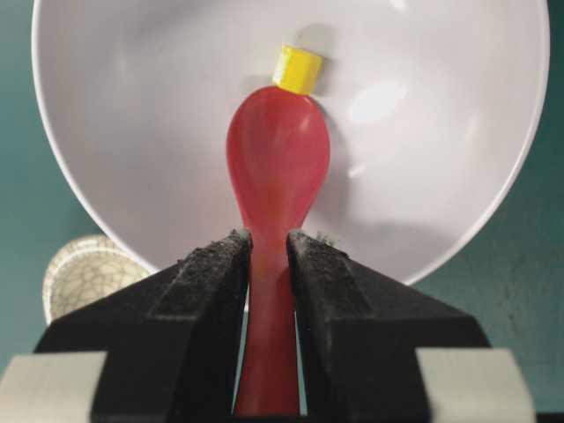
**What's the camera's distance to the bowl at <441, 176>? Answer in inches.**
Approx. 7.6 in.

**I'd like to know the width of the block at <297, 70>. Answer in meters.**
Approx. 0.016 m.

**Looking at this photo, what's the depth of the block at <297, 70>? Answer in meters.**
Approx. 0.201 m.

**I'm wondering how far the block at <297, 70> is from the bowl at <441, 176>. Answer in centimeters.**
Approx. 6.2 cm.

